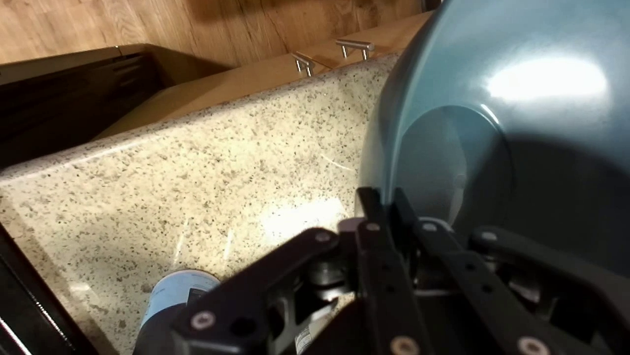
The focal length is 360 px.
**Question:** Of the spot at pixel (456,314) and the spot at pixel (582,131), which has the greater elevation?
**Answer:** the spot at pixel (456,314)

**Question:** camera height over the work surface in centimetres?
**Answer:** approx. 36.1 centimetres

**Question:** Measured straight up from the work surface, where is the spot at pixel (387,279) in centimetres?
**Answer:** approx. 29.0 centimetres

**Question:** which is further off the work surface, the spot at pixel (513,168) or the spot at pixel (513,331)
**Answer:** the spot at pixel (513,331)

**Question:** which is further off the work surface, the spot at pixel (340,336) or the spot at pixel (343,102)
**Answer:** the spot at pixel (340,336)

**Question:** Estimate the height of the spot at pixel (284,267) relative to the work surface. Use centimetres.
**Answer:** approx. 27.4 centimetres

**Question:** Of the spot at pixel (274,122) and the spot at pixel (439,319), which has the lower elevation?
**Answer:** the spot at pixel (274,122)

